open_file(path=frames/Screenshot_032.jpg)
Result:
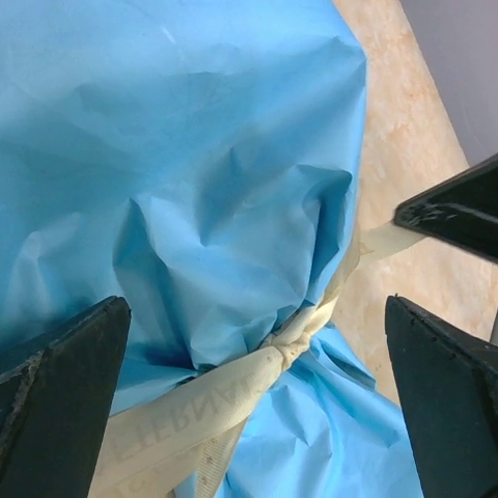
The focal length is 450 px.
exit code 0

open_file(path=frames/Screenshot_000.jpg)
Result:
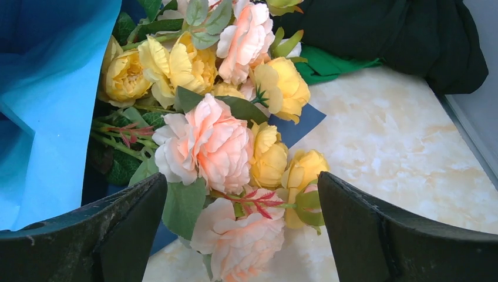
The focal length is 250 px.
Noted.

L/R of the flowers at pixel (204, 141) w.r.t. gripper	Left
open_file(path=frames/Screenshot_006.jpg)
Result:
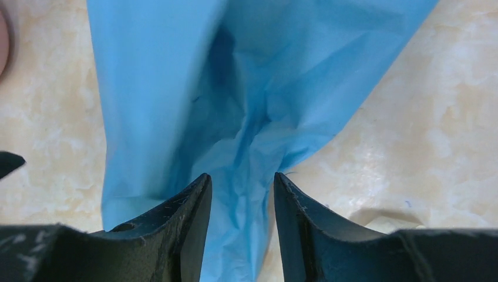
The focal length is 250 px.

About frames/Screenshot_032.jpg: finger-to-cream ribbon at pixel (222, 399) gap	0.047 metres
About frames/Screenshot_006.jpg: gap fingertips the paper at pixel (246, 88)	0.082 metres
